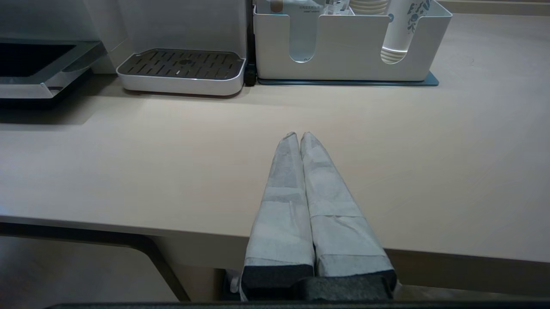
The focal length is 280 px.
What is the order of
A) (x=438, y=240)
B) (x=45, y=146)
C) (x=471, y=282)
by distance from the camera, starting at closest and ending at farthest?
(x=438, y=240) < (x=471, y=282) < (x=45, y=146)

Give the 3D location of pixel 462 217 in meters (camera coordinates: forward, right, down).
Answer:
(0.276, 0.186, 0.060)

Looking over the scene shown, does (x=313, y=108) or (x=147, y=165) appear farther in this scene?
(x=313, y=108)

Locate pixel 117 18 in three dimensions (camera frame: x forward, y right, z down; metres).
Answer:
(0.424, -0.245, -0.216)

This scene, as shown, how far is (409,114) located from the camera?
400mm

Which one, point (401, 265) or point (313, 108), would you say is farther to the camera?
point (313, 108)

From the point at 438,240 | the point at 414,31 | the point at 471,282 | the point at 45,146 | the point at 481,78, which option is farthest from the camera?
the point at 481,78

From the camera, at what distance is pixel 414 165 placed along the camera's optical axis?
327 mm

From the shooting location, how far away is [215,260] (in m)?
0.305

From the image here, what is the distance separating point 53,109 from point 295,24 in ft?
1.219

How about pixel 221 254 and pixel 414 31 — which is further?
pixel 414 31

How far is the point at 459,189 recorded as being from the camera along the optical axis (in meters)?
0.302

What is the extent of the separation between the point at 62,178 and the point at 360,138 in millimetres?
354

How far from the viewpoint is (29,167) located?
0.318 metres

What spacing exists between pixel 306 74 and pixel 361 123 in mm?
128

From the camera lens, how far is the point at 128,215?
0.896ft

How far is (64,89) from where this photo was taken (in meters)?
0.411

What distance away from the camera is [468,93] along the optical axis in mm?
442

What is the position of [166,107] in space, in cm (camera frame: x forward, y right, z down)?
(40.4, -16.0, -7.3)

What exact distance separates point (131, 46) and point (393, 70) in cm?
43.1

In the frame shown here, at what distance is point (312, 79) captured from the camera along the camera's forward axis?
45.8 cm

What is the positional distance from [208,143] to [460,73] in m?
0.456

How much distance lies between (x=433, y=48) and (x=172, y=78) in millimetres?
394
